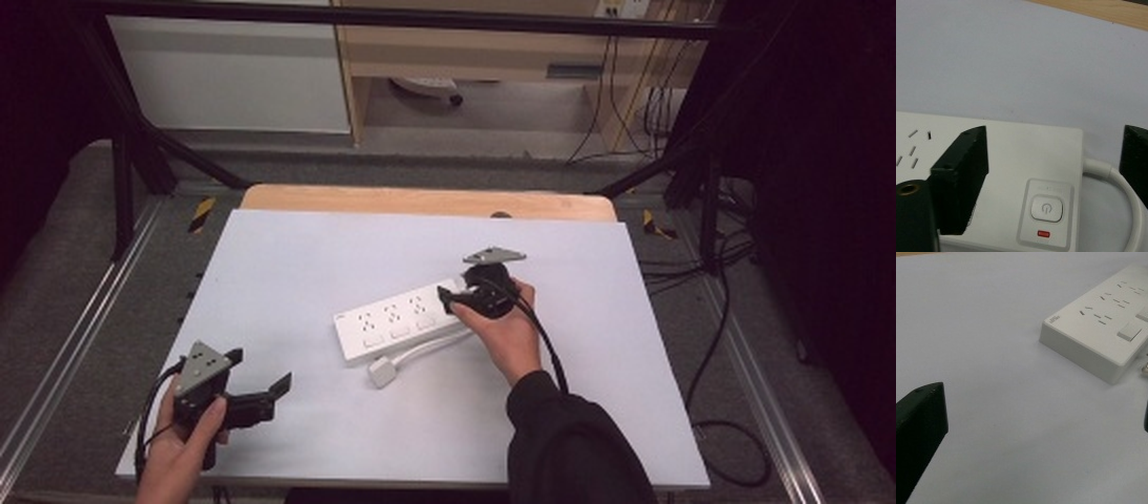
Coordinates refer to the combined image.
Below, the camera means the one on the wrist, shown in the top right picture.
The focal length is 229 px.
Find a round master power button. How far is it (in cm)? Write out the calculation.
Location: (1045, 207)
Edge pixels: (1031, 208), (1062, 211)
Size in pixels = √((1062 − 1031)² + (211 − 208)²) = 31 px
Real size ≈ 1.8 cm
Distance from the camera = focal length × real size / size in pixels = 229 × 1.8 / 31 = 13.3 cm
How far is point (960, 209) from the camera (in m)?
0.068
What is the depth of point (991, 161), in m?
0.154
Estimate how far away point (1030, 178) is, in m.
0.145
